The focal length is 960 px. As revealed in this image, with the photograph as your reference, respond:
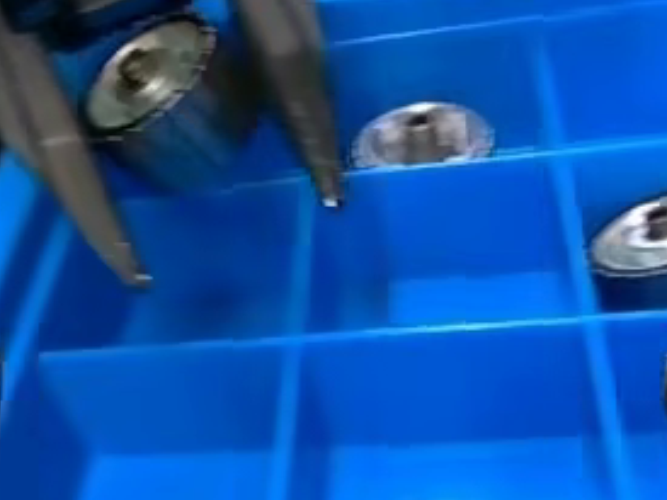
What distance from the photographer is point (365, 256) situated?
21.7cm

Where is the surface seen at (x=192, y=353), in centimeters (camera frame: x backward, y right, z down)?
(-18.0, -2.7, 2.0)

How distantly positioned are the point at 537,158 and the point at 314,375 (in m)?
0.07

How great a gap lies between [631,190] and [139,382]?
4.23 inches

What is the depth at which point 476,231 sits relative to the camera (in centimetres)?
21.2

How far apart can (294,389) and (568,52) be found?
0.11 m

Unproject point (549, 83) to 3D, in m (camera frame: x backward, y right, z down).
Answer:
(-0.222, 0.047, -0.037)

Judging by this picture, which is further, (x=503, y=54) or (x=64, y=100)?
(x=503, y=54)

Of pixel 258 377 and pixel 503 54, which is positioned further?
pixel 503 54

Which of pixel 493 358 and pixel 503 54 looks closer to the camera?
pixel 493 358

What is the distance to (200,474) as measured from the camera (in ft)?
0.62

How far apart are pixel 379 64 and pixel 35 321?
0.10m

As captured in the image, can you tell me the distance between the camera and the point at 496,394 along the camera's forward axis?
0.593ft

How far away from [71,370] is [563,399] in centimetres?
9.4

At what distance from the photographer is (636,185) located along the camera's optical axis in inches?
8.01

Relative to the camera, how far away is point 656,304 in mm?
190

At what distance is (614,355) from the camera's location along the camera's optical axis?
17.4cm

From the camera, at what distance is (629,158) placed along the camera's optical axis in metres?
0.20

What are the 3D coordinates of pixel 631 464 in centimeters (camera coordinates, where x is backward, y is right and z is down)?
(-18.3, 5.5, 4.0)

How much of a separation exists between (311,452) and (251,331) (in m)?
0.04

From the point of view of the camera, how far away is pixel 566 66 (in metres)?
0.23
